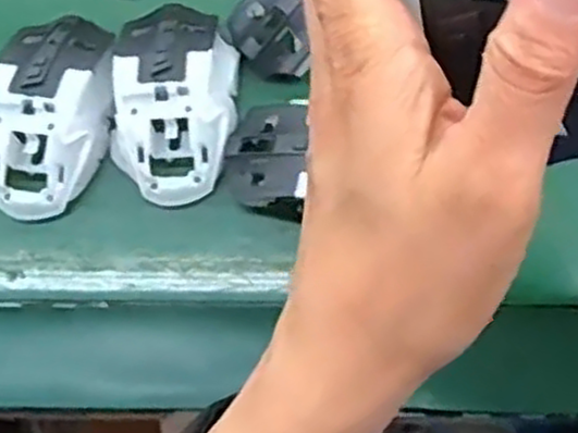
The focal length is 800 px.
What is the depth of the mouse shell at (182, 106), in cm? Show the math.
Opposite edges: (176, 3), (173, 208)
Physical size ≈ 11.3 cm
Size in pixels = √((176 - 173)² + (208 - 3)²) = 205 px
Distance from the camera = focal length × physical size / size in pixels = 800 × 11.3 / 205 = 44.1 cm
